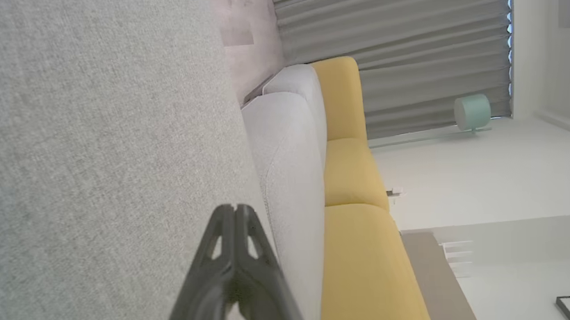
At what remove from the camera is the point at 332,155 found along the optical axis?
2.509 m

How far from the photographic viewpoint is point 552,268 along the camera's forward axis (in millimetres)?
1932

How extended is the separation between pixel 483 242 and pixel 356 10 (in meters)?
2.397

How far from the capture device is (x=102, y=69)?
0.522 feet

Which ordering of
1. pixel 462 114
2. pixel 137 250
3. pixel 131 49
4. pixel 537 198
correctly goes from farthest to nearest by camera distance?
pixel 462 114 → pixel 537 198 → pixel 131 49 → pixel 137 250

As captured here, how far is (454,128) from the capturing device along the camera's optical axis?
3661 millimetres

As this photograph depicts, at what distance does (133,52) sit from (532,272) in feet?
7.621

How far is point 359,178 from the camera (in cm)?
201.2

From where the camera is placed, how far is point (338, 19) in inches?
136.72

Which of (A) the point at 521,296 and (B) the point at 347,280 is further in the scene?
(A) the point at 521,296

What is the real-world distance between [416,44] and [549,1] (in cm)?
109.9

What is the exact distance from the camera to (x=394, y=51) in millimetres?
3534

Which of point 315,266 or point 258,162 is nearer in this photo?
point 258,162

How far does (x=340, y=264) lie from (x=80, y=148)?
1.267 m

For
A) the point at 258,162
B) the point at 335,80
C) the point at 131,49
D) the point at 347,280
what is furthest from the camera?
the point at 335,80

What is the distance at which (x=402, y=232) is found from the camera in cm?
201.6

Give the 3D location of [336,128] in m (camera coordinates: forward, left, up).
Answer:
(2.886, -0.403, 0.253)

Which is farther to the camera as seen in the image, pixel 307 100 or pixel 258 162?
pixel 307 100

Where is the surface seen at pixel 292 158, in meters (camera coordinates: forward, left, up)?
(0.881, -0.018, 0.002)

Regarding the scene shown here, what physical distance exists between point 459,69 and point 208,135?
3.785 metres

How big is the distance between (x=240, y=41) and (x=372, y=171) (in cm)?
108.2

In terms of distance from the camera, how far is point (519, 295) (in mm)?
1789

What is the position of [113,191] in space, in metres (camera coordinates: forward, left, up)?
(0.152, 0.082, -0.015)
